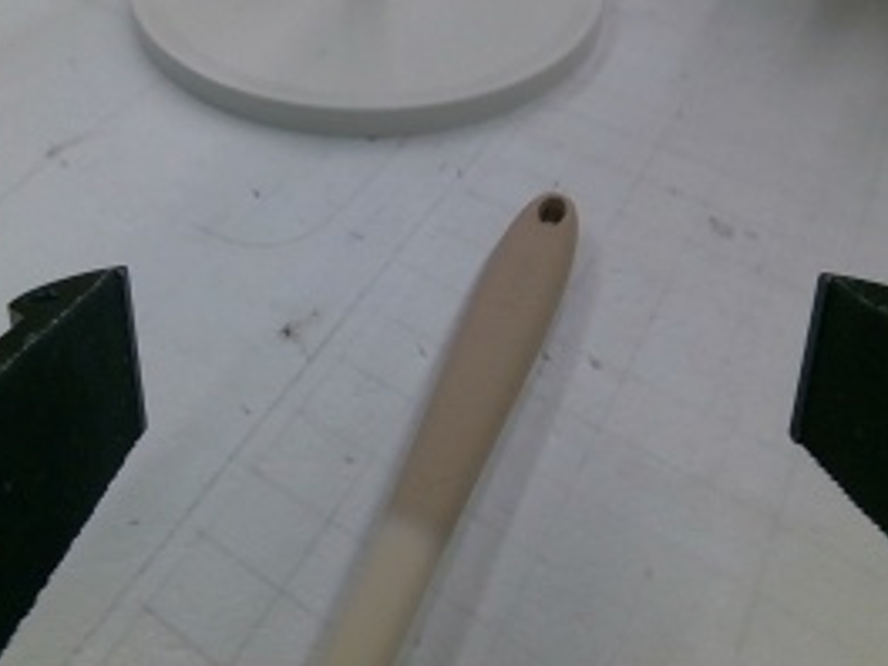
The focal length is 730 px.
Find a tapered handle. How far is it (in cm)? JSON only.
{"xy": [516, 301], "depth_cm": 20.3}
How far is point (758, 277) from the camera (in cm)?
23.1
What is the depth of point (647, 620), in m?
0.166
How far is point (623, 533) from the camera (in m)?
0.179
